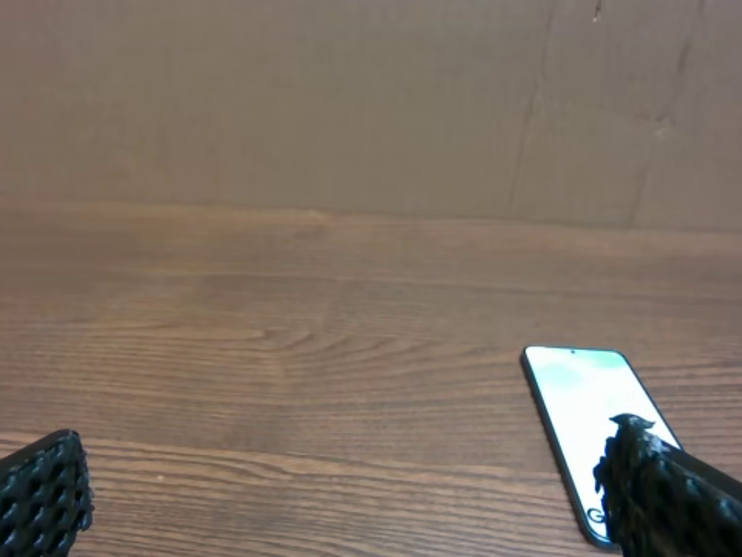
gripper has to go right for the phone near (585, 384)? Yes.
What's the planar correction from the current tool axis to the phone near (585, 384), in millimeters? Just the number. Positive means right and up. 178, -148
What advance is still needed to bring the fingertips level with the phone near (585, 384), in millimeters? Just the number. 211
